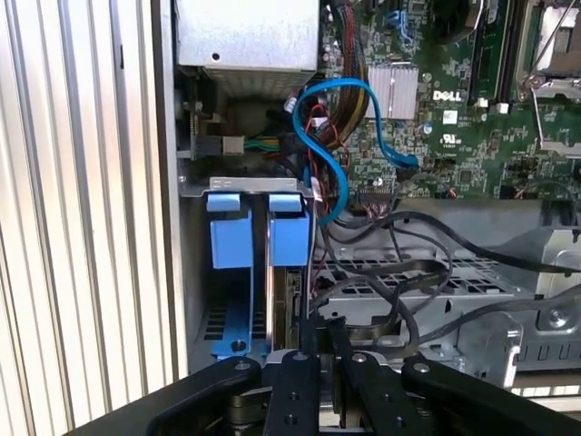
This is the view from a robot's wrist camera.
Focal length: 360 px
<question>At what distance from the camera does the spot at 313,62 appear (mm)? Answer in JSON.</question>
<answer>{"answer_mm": 163}</answer>
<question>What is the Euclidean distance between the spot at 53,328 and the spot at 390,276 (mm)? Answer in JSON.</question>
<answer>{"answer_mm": 319}</answer>
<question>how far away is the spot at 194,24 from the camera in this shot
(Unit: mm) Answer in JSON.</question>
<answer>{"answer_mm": 153}</answer>
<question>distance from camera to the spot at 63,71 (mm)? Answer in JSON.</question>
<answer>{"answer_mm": 294}</answer>
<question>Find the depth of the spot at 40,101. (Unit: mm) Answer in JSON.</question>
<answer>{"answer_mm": 296}</answer>
